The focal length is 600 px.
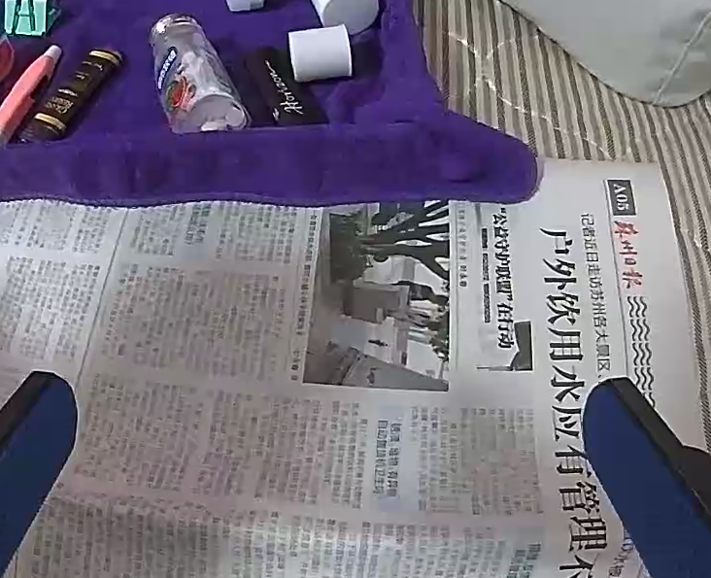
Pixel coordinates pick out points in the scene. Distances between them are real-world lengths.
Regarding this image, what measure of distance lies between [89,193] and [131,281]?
5.3cm

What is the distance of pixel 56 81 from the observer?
31.9 centimetres

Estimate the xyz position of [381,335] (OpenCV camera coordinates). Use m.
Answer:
(0.011, 0.020, 0.256)

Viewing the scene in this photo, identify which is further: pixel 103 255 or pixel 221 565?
pixel 103 255

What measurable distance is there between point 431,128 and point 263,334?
118 mm

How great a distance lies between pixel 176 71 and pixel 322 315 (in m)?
0.14

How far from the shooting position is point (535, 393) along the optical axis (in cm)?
24.2

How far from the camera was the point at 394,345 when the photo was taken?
0.834ft

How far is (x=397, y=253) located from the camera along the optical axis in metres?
0.27

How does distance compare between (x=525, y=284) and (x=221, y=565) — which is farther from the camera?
(x=525, y=284)

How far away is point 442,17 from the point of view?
35.2 cm

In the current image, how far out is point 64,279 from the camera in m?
0.27

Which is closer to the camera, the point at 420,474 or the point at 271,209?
the point at 420,474

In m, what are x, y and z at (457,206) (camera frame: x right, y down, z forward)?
(0.049, -0.039, 0.284)

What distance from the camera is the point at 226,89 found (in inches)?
10.79

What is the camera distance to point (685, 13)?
25.0cm

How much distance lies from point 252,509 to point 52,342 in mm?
123

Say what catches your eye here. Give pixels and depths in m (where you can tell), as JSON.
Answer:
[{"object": "clear bottle", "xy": [195, 78]}, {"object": "purple towel", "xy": [145, 170], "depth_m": 0.267}]
